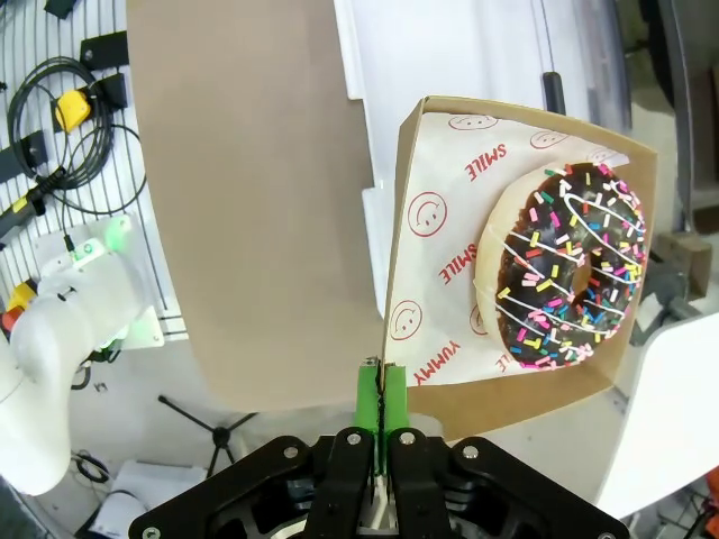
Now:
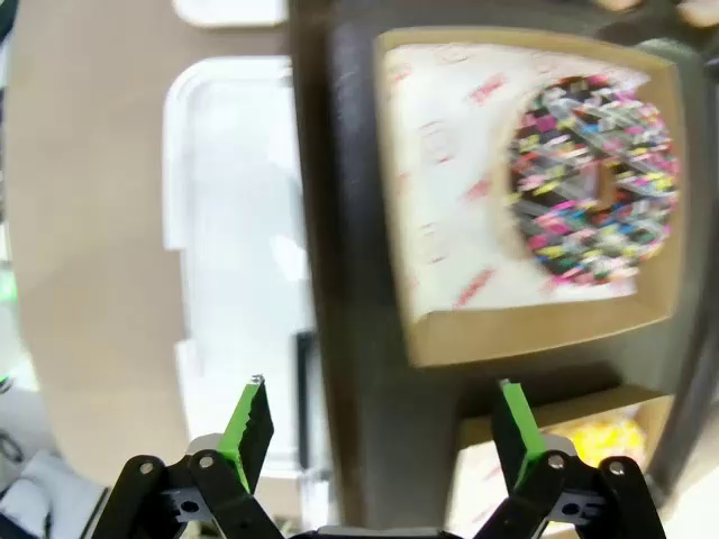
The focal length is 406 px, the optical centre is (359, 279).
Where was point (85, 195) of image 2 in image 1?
[242, 78]
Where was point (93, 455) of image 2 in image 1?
[250, 373]
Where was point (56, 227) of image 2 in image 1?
[208, 116]
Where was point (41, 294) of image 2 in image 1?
[189, 193]
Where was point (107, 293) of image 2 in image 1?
[274, 169]
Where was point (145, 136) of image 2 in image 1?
[302, 17]
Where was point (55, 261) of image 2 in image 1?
[208, 151]
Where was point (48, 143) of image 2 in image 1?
[190, 41]
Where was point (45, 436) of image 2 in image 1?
[132, 442]
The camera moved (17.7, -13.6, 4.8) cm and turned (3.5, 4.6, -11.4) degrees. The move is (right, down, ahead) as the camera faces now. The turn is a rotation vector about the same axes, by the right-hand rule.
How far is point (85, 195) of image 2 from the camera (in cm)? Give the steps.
Same point in image 1: (242, 78)
Lens distortion: too large to triangulate
Estimated depth ≈ 36.2 cm
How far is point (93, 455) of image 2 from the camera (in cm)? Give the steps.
Same point in image 1: (250, 373)
Lens distortion: too large to triangulate
Estimated depth ≈ 47.3 cm
